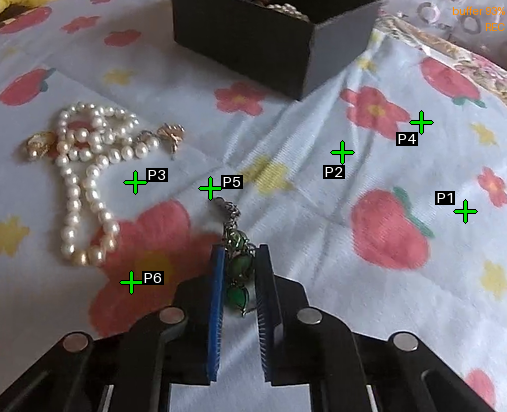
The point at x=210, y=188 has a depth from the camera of 6 inches.
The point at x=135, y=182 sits 6 inches from the camera.
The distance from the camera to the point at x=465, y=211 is 6 inches.
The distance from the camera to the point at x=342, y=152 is 7 inches.
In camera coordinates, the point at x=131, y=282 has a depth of 5 inches.
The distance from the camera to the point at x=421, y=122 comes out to 8 inches.
